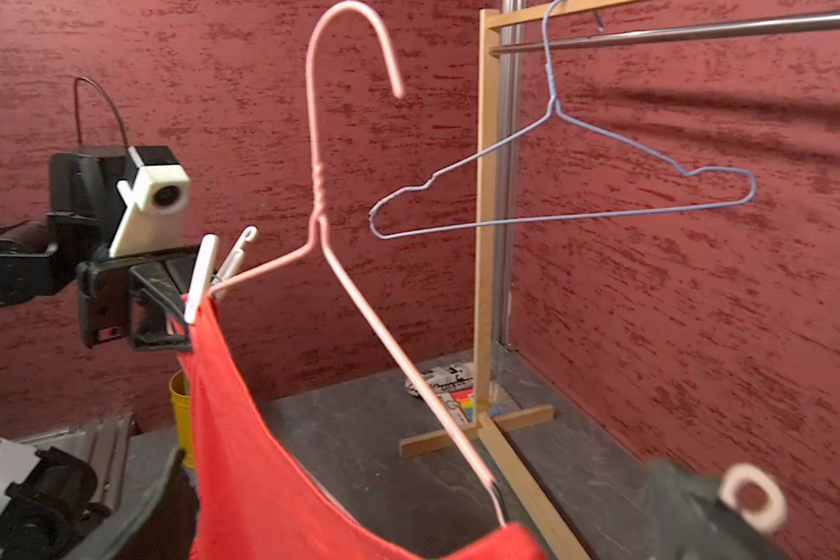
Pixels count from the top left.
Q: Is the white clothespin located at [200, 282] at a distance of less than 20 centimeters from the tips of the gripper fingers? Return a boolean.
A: false
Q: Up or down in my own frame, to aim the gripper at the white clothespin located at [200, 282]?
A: down
